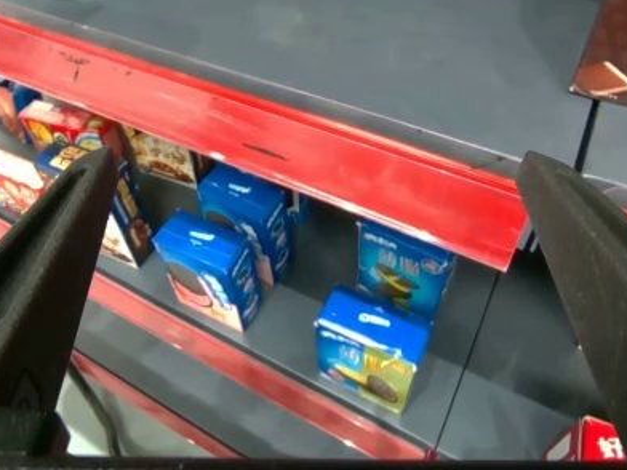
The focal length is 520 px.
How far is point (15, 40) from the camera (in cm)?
34.1
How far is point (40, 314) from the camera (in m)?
0.081
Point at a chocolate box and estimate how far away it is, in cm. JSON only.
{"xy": [373, 336], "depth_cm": 48.7}
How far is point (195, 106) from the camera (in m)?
0.287
